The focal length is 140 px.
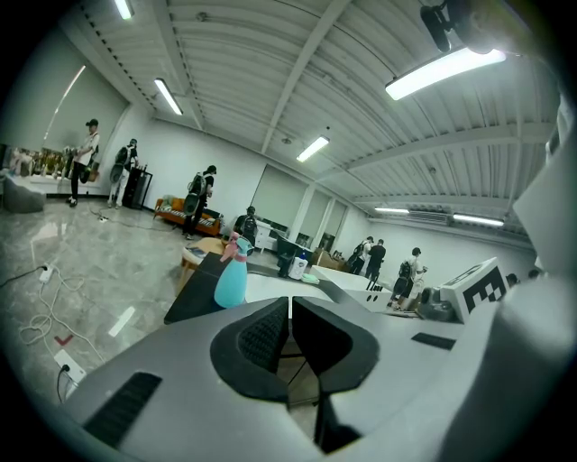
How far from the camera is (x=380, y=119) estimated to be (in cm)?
138.5

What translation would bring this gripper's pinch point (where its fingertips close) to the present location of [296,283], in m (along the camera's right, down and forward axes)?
(0.028, 0.223, 0.575)

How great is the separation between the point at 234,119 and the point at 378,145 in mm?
3110

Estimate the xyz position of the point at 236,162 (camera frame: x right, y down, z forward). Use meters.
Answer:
(-1.531, -1.987, 3.585)

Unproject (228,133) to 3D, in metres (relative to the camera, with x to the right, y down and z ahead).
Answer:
(-1.710, -2.763, 3.171)

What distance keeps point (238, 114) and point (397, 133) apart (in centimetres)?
297.4

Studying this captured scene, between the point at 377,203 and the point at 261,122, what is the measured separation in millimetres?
4025

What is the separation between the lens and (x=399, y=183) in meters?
2.627

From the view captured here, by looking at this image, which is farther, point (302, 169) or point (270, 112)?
point (302, 169)

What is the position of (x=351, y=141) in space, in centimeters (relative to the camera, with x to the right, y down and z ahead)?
(114.3, -166.3, 212.9)

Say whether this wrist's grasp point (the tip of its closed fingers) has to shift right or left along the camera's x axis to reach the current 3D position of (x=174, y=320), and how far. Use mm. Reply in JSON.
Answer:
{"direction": "left", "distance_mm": 246}

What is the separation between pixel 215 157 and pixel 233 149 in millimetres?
550

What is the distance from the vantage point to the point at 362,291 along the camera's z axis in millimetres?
1605

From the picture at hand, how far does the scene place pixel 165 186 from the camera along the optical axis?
114.79 inches

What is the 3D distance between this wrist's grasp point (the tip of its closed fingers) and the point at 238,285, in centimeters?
27.5

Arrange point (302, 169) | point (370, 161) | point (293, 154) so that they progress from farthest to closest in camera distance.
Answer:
point (302, 169) → point (293, 154) → point (370, 161)

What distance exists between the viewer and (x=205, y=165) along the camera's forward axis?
3.270 metres

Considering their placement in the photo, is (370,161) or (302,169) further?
(302,169)

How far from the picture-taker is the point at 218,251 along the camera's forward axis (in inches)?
58.25

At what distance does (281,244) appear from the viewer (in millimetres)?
3772

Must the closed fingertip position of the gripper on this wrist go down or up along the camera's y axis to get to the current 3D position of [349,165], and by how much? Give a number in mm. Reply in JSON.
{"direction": "up", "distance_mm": 1573}

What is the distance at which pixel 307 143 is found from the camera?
273.2 cm

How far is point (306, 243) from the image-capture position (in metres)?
4.790

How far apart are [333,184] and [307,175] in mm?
991

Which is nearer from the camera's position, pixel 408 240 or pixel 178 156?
pixel 178 156

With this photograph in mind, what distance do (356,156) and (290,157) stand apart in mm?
1909

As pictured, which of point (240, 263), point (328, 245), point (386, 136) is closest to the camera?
point (240, 263)
